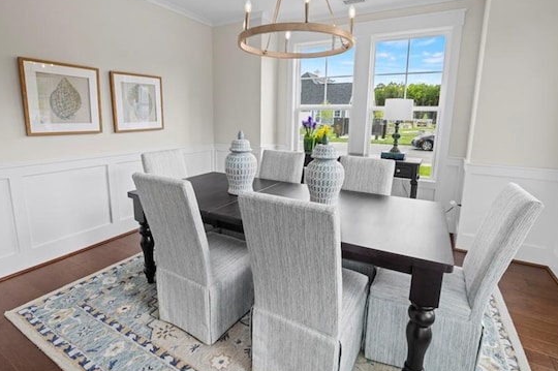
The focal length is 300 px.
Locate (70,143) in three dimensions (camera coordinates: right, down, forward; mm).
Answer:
(-1921, -395, 2737)

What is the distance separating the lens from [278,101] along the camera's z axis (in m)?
4.21

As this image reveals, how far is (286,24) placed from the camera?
161cm

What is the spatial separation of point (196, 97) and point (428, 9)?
2943 millimetres

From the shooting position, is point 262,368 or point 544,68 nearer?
point 262,368

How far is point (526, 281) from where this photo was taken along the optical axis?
2.58 meters

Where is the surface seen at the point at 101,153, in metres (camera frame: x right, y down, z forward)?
(-1.80, -0.33, 3.01)

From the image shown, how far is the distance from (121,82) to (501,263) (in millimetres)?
3424

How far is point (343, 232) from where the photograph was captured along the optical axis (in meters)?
1.52

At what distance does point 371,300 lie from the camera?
1.61 metres

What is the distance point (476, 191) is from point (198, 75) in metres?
3.54

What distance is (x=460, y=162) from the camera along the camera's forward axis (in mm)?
3299

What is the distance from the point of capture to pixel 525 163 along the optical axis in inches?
107

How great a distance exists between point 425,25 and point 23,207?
423 cm

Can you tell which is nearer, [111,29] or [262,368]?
[262,368]

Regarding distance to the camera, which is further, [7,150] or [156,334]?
[7,150]

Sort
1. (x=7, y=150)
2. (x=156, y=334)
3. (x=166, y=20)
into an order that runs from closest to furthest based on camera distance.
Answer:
(x=156, y=334) < (x=7, y=150) < (x=166, y=20)

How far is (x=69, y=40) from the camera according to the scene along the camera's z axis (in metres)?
2.59

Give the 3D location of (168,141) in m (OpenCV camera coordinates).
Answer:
(-1.38, -0.56, 3.72)

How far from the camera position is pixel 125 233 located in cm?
337

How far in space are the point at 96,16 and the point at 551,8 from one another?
397 centimetres

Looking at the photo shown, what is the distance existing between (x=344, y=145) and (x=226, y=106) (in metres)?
1.72

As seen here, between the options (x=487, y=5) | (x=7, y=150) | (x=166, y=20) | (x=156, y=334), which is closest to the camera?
(x=156, y=334)
